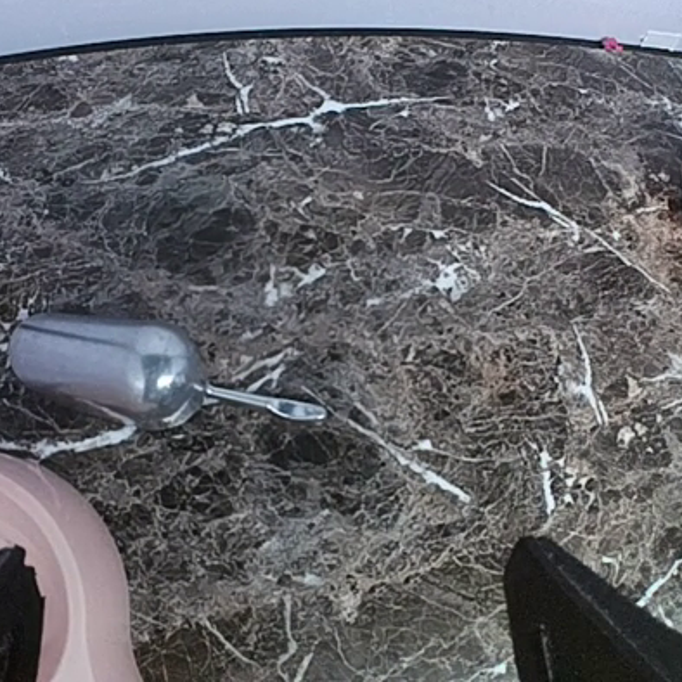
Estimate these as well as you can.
[INFO] the small metal scoop at (132, 371) distance from lens: 0.293 m
